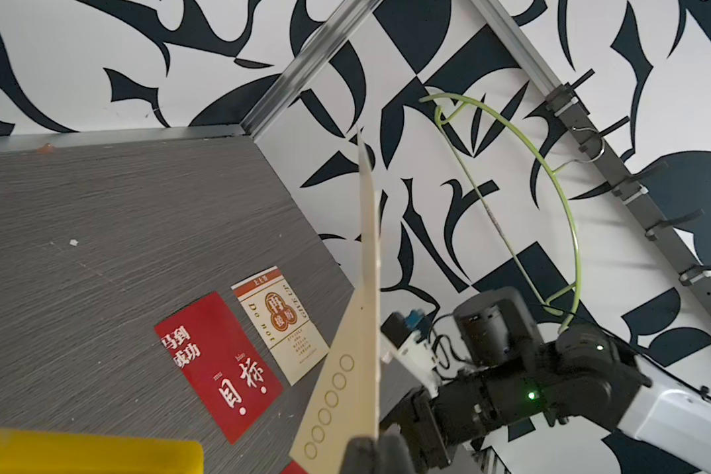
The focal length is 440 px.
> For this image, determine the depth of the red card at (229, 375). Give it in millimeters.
506 millimeters.
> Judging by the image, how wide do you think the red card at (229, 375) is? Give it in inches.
3.4 inches.
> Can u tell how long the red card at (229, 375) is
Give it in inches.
5.6 inches.
